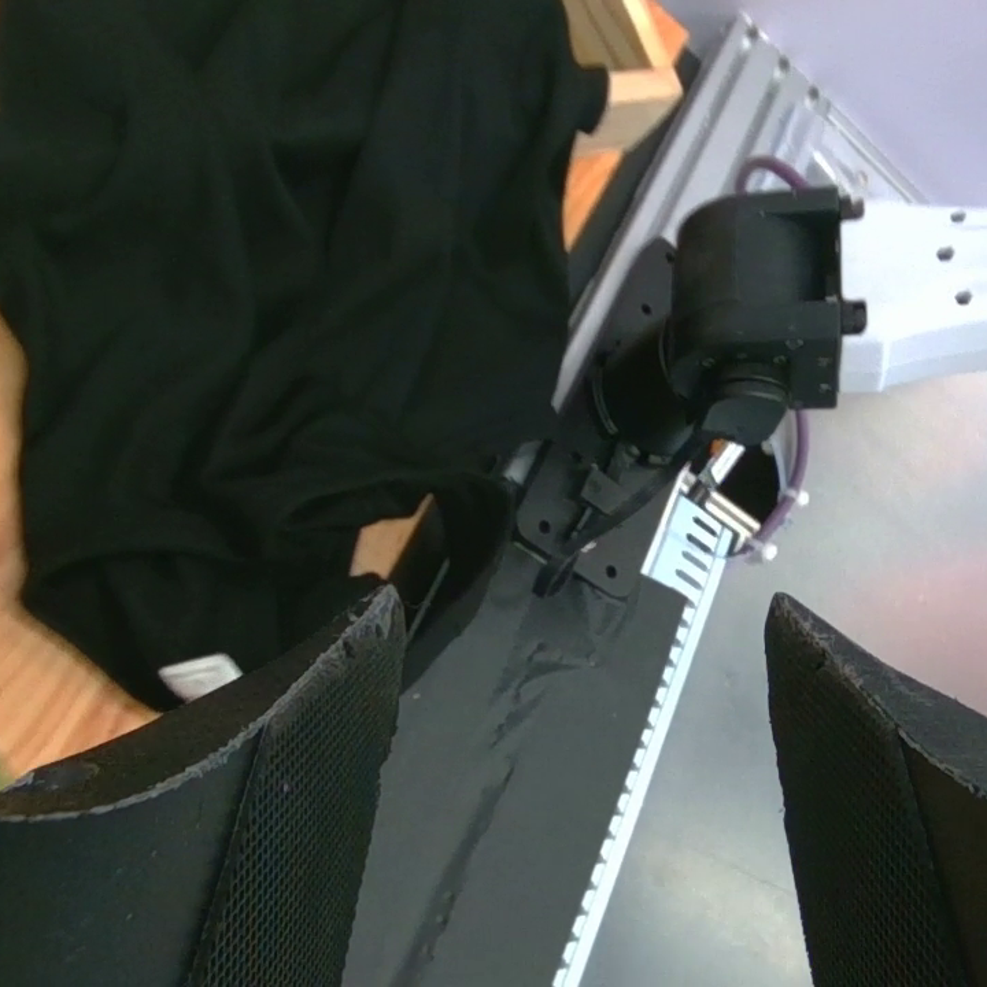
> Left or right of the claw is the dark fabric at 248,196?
left
